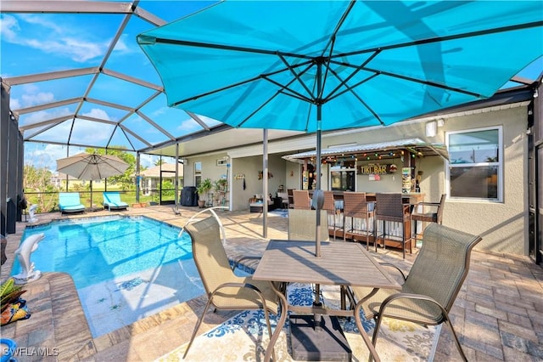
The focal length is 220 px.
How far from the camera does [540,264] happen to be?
13.1ft

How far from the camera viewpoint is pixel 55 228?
8.13 m

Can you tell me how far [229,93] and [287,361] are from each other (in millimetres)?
2614

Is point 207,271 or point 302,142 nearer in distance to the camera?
point 207,271

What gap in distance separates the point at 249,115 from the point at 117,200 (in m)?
12.1

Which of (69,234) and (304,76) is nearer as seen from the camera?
(304,76)

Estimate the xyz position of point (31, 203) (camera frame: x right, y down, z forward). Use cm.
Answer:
(-1131, 106, 1041)

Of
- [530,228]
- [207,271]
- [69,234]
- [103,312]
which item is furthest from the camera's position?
[69,234]

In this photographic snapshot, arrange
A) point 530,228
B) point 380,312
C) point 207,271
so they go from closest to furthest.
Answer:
point 380,312 → point 207,271 → point 530,228

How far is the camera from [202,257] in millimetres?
2250

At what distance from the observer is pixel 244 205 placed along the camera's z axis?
12.1 meters

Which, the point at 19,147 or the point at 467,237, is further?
the point at 19,147

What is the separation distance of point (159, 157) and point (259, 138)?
30.3 ft

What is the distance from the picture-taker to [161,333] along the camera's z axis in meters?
2.17

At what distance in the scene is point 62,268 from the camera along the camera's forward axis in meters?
4.68

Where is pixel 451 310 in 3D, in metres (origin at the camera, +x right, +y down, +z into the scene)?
(2.16, 1.55, 2.64)

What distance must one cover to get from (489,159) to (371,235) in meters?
3.10

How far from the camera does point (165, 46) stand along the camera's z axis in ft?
5.36

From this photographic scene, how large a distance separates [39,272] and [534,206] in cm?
878

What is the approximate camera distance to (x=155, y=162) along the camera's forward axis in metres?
17.9

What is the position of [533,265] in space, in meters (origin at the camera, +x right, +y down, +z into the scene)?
(4.78, 1.54, 4.03)

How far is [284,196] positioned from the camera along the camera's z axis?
11.8 metres

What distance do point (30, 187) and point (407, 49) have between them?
49.9 ft
